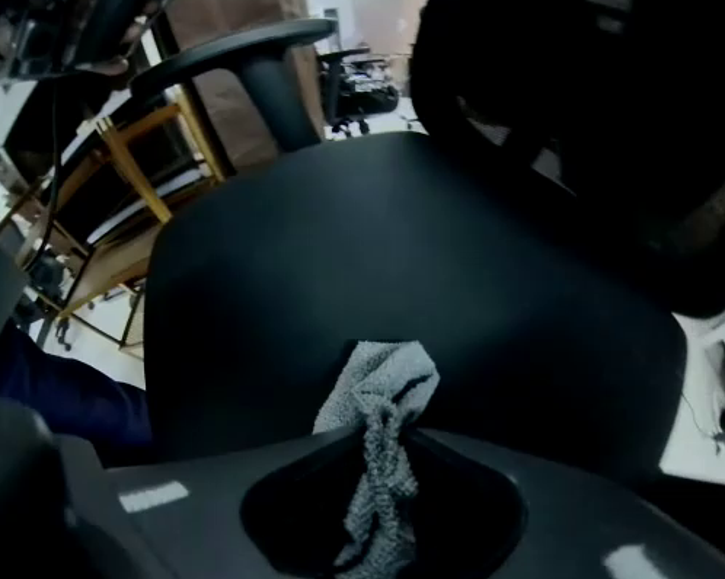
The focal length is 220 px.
the grey cloth camera depth (centimeters): 7.8
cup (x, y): not visible
